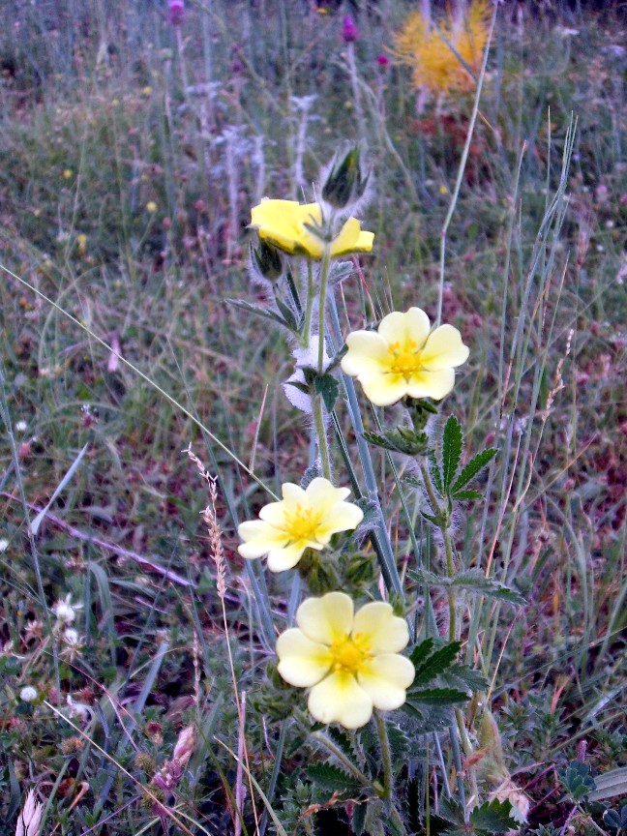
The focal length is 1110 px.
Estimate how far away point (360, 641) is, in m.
0.196
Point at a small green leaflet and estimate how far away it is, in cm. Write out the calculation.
Pixel: (332, 778)
Edges: (307, 768), (361, 788)
Size in the image = √((361 - 307)² + (788 - 768)²) = 58 px
Actual size ≈ 1.1 cm
Distance = focal length · actual size / size in the image = 1110 · 1.1 / 58 = 21.1 cm
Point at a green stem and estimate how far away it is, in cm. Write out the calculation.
Pixel: (447, 546)
Edges: (424, 464), (453, 641)
Size in the image = √((453 - 424)² + (641 - 464)²) = 179 px
Actual size ≈ 3.6 cm
Distance = focal length · actual size / size in the image = 1110 · 3.6 / 179 = 22.3 cm
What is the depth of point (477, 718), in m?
0.256
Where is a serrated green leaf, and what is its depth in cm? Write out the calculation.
Pixel: (486, 586)
Edges: (455, 576), (525, 602)
Size in the image = √((525 - 455)² + (602 - 576)²) = 75 px
Actual size ≈ 1.5 cm
Distance = focal length · actual size / size in the image = 1110 · 1.5 / 75 = 22.2 cm
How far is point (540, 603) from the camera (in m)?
0.314
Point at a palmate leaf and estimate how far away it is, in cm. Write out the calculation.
Pixel: (451, 451)
Edges: (446, 490), (454, 415)
Size in the image = √((454 - 446)² + (490 - 415)²) = 75 px
Actual size ≈ 1.5 cm
Distance = focal length · actual size / size in the image = 1110 · 1.5 / 75 = 22.2 cm
